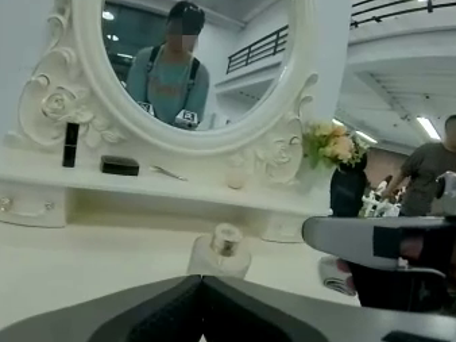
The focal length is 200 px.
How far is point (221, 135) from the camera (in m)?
0.434
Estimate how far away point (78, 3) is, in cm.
27.3
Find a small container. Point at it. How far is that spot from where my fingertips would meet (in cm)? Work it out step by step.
Where the fingertips would meet: pixel (215, 270), depth ≈ 11.0 cm
Small container: pixel (221, 253), depth ≈ 20.7 cm
Ahead = object depth − fingertip depth = 20.7 − 11.0 = 9.7 cm
Right of the fingertips ≈ 1.4 cm
Down from the fingertips ≈ 2.7 cm
Straight-line distance = √(ahead² + right² + down²) = √(9.7² + 1.4² + 2.7²) = 10.2 cm
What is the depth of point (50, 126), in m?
0.325
